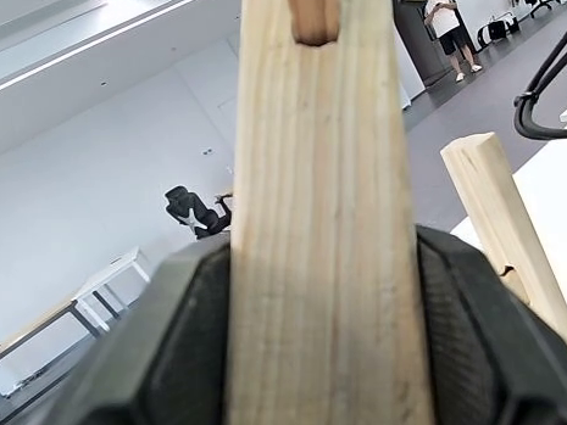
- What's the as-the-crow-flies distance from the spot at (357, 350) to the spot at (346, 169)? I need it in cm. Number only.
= 3.9
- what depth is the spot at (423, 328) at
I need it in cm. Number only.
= 7.1
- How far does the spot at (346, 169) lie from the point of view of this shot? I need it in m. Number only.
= 0.084
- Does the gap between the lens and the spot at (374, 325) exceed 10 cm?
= No.
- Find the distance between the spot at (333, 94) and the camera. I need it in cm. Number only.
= 9.0
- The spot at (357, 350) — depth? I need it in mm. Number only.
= 71
